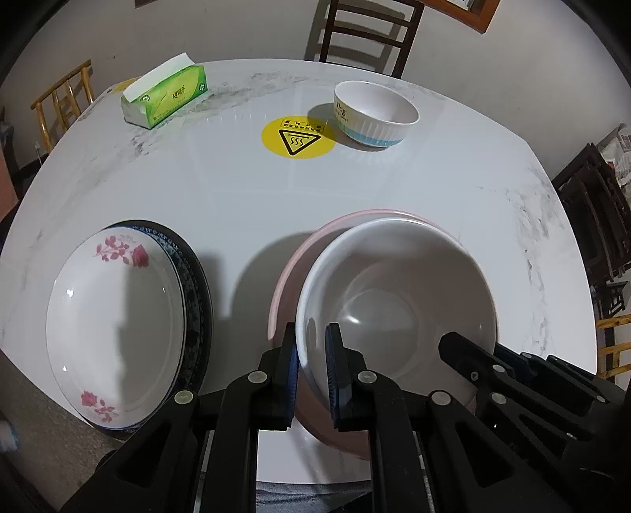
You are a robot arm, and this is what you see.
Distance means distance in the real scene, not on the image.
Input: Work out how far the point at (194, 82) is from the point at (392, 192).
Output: It's about 14.4 inches.
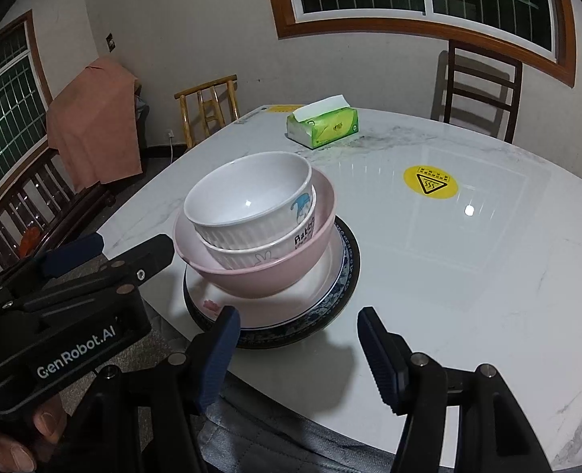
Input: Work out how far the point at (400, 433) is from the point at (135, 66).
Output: It's about 105.9 inches.
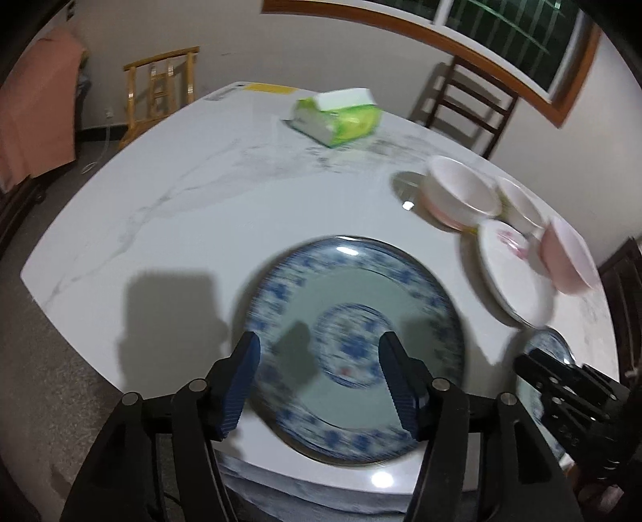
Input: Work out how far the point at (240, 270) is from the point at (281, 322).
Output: It's about 2.7 inches.
